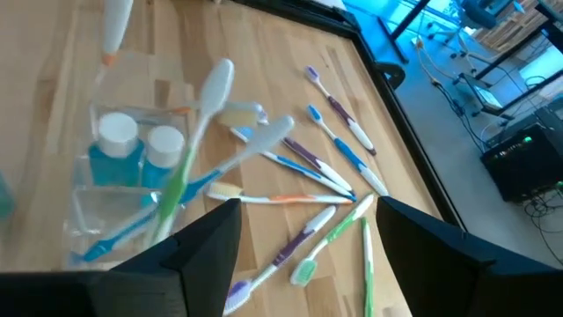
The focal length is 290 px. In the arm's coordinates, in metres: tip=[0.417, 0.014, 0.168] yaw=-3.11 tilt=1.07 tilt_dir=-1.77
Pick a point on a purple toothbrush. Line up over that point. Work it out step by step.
Purple toothbrush: pixel (243, 287)
Going straight down, the gripper lands at: (217, 300)
Offset right in the picture ≈ 0.019 m
Offset up in the picture ≈ 0.011 m
Picture right, in the arm's axes = (cos(yaw), sin(yaw)) = (cos(-3.11), sin(-3.11)) = (-1.000, -0.032)
Picture up, in the arm's axes = (-sin(yaw), cos(yaw)) = (0.032, -1.000)
Move = offset right * picture right + offset up * picture up = 0.019 * (-1.000, -0.032) + 0.011 * (0.032, -1.000) = (-0.019, -0.012) m
Target = tip + move = (0.417, 0.014) + (-0.019, -0.012) = (0.398, 0.002) m
Distance to move = sqrt((-0.019)^2 + (-0.012)^2) = 0.022 m
Lined up before the move (within 0.02 m)? 0.022 >= 0.02, so no
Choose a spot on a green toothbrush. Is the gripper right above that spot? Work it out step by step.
Green toothbrush: pixel (303, 272)
Going straight down, the gripper lands at: (217, 300)
Offset right in the picture ≈ 0.080 m
Offset up in the picture ≈ 0.031 m
Picture right, in the arm's axes = (cos(yaw), sin(yaw)) = (cos(-3.11), sin(-3.11)) = (-1.000, -0.032)
Picture up, in the arm's axes = (-sin(yaw), cos(yaw)) = (0.032, -1.000)
Move = offset right * picture right + offset up * picture up = 0.080 * (-1.000, -0.032) + 0.031 * (0.032, -1.000) = (-0.079, -0.034) m
Target = tip + move = (0.417, 0.014) + (-0.079, -0.034) = (0.338, -0.020) m
Distance to move = sqrt((-0.079)^2 + (-0.034)^2) = 0.086 m
Lined up (within 0.02 m)? 0.086 >= 0.02, so no
